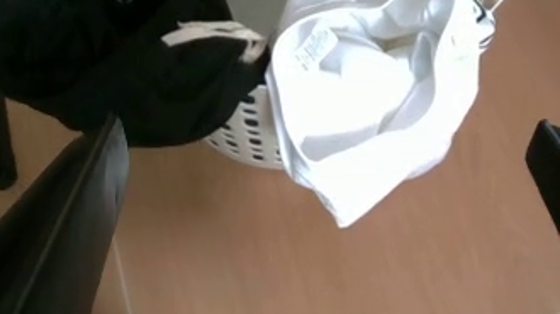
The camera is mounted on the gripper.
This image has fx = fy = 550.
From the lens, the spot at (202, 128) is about 46.2cm away.
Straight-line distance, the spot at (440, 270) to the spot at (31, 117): 63.3cm.
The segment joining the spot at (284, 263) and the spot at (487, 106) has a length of 39.2cm.
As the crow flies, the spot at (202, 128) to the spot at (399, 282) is 41.8cm.
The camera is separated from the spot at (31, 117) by 82.8cm.
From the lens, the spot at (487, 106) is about 83.8cm away.
